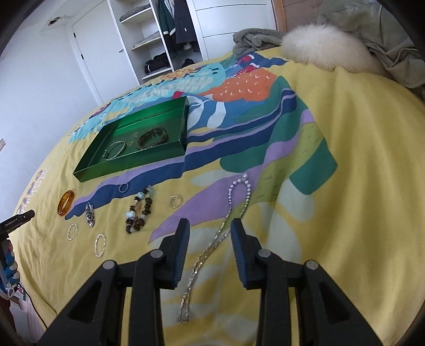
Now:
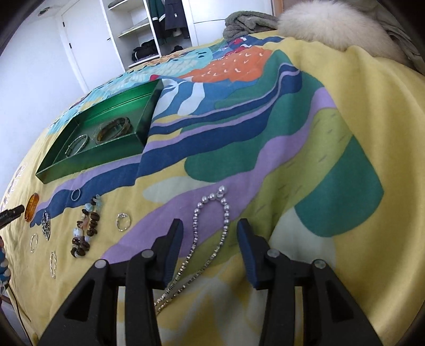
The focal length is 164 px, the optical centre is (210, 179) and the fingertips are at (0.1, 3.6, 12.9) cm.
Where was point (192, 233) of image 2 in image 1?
[227, 203]
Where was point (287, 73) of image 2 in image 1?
[286, 96]
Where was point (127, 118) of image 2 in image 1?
[163, 129]
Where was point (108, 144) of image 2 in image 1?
[152, 149]
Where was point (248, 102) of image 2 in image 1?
[260, 118]
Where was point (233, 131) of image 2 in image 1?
[250, 139]
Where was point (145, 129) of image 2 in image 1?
[183, 138]
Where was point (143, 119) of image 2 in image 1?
[182, 130]
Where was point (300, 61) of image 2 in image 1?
[296, 86]
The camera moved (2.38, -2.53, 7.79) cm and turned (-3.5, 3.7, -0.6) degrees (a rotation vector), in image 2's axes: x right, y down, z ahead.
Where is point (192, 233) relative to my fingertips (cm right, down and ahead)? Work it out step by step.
Same point in image 1: (227, 203)
Lens distortion: small
Without the rotation = (227, 203) rotated by (3.5, -3.7, 0.6) degrees = (216, 193)
Shift in y = 193 - 233 = -40 px
Pixels from centre = 193 - 179 = 14 px
Depth = (focal length × move down - pixels from centre × move ahead) / shift = (164 × (-2.53) - 14 × 7.79) / (-40) = (-414.92 - 109.06) / (-40) = -523.98 / (-40) = 13.1 cm
Right of the camera ≈ -1.5 cm
Down from the camera ≈ 4.5 cm
Offset = (right, down, depth) - fingertips = (-1.5, 4.5, 13.1) - (0.1, 3.6, 12.9) = (-1.6, 0.9, 0.2) cm
Between the fingers? yes
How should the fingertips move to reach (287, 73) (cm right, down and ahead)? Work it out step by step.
Same point in image 1: (286, 96)
Lens distortion: too large to triangulate
Estimated depth ≈ 14.7 cm
Right of the camera ≈ 9.1 cm
Down from the camera ≈ -12.5 cm
Offset = (right, down, depth) - fingertips = (9.1, -12.5, 14.7) - (0.1, 3.6, 12.9) = (9.0, -16.1, 1.8) cm
Between the fingers? no
